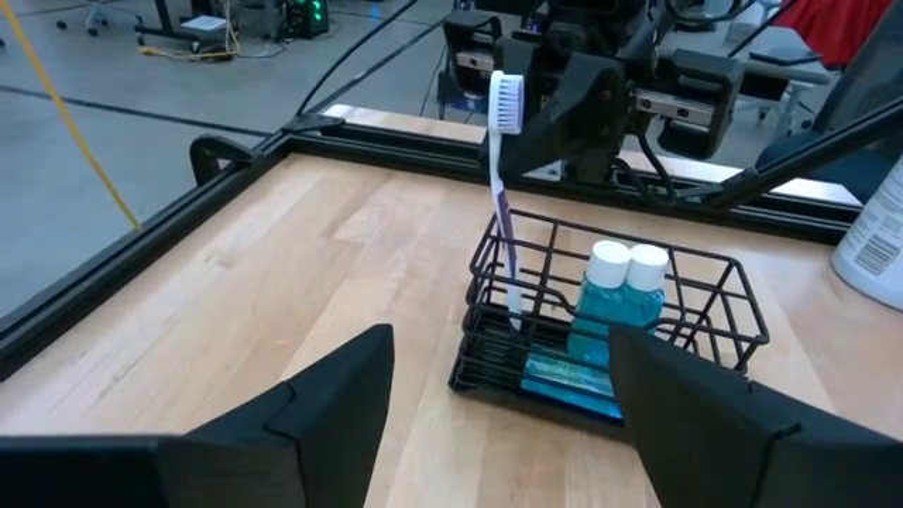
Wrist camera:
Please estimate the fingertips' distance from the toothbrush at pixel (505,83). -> About 157 mm
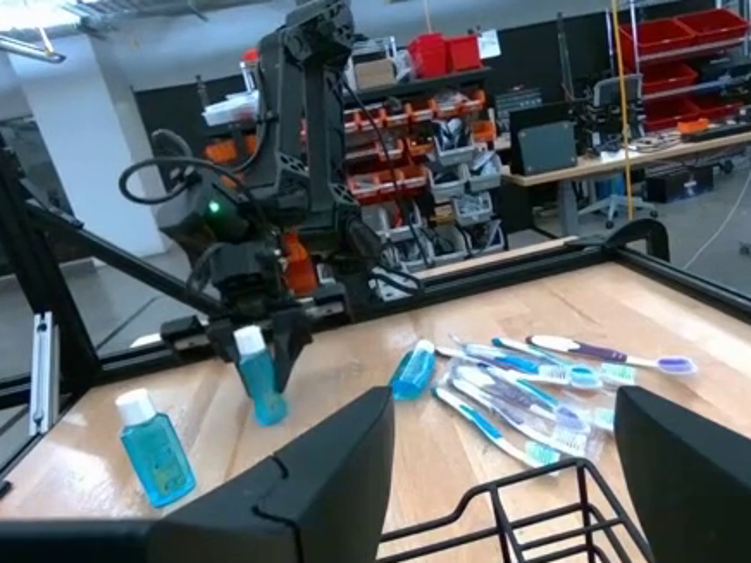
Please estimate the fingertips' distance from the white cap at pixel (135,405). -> About 391 mm
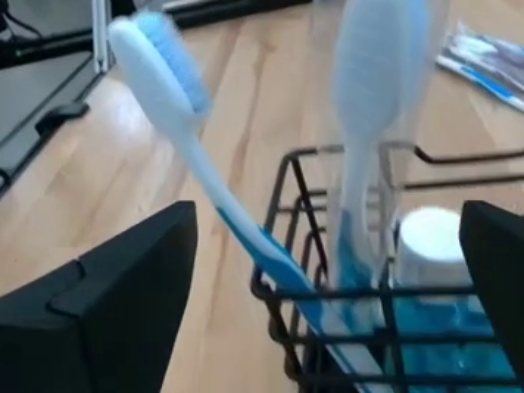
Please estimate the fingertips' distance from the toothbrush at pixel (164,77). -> About 48 mm
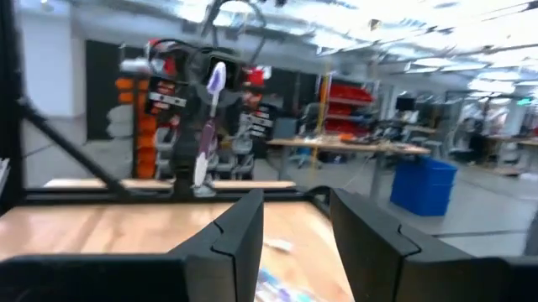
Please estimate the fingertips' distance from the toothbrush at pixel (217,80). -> About 323 mm
